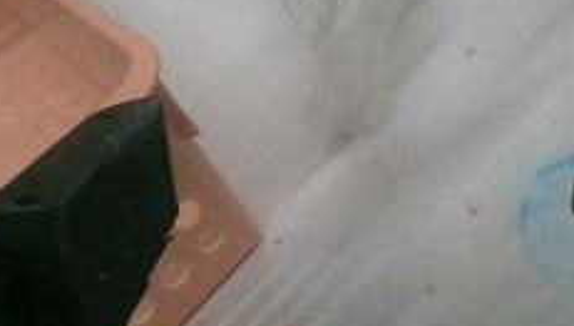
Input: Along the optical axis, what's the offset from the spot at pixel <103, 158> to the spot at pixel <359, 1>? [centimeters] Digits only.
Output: 16.9
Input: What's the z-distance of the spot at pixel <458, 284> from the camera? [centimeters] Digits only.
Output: 15.5
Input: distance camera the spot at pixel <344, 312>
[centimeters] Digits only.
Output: 16.4
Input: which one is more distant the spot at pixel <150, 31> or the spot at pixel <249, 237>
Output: spot at pixel <150, 31>
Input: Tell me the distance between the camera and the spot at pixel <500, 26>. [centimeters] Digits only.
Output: 20.8
